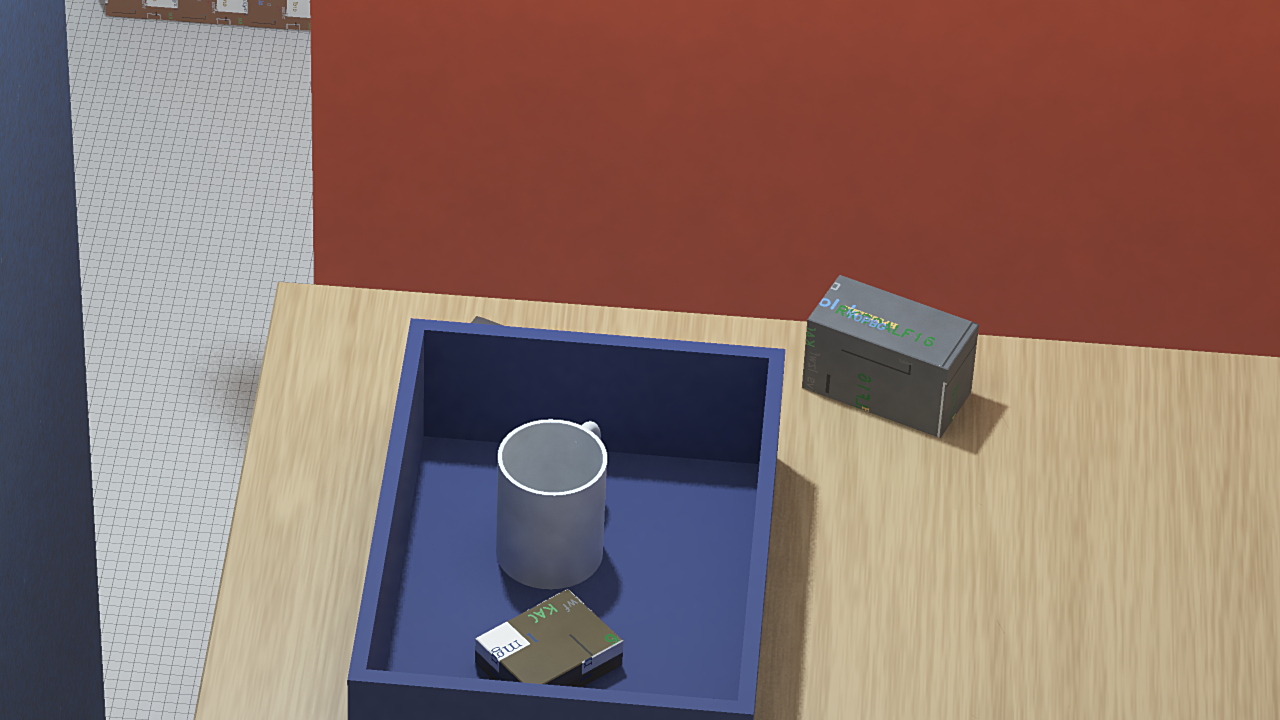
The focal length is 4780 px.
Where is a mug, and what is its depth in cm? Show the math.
Location: (551, 503)
Opposite edges: (549, 588), (553, 420)
Size in pixels = sqrt((553 - 549)^2 + (588 - 420)^2) = 168 px
Real size: about 13.2 cm
Distance from the camera = focal length * real size / size in pixels = 4780 * 13.2 / 168 = 375.6 cm
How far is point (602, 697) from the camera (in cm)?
351.7
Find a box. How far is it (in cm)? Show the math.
Location: (551, 645)
Opposite edges: (497, 679), (603, 622)
Size in pixels = sqrt((603 - 497)^2 + (679 - 622)^2) = 120 px
Real size: about 9.6 cm
Distance from the camera = focal length * real size / size in pixels = 4780 * 9.6 / 120 = 382.4 cm
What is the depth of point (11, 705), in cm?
384.7
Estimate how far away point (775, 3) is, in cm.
417.7
